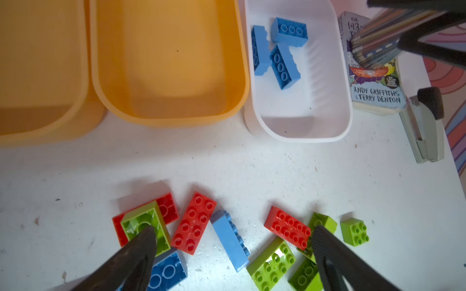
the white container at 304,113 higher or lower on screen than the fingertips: higher
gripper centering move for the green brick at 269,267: right 4.9 centimeters / down 15.2 centimeters
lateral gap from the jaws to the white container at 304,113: right 13.2 centimeters
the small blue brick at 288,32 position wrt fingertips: right 10.2 centimeters / up 12.2 centimeters / forward 28.3 centimeters
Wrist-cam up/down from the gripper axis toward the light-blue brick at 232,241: down
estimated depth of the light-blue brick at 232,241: 20.2 centimeters
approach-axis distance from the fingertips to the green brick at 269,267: 6.5 centimeters
